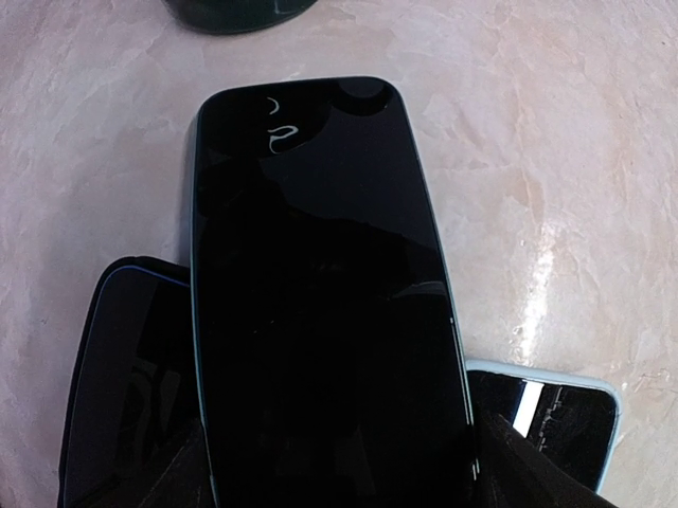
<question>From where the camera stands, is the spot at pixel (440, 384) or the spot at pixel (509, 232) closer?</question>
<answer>the spot at pixel (440, 384)</answer>
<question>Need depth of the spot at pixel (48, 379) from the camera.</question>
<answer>0.110 meters</answer>
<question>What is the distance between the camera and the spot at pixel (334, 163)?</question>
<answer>0.111 meters</answer>
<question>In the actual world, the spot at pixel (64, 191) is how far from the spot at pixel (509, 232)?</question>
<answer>0.172 meters</answer>
